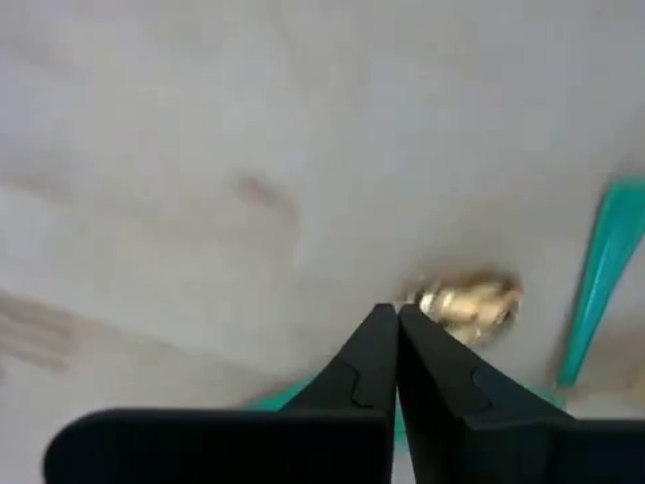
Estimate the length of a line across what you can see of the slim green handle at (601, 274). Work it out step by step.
Actual span: about 9.4 cm
Edges: (557, 384), (641, 176)
Span in the image = sqrt((641 - 557)^2 + (384 - 176)^2) = 224 px
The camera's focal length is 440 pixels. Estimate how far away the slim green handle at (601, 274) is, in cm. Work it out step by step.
Depth = focal length * actual span / span in the image = 440 * 9.4 / 224 = 18.5 cm
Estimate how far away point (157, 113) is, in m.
0.184
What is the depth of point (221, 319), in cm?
18.9
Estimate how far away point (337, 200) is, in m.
0.184
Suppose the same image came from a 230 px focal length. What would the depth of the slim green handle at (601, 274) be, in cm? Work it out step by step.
Depth = focal length * actual span / span in the image = 230 * 9.4 / 224 = 9.7 cm
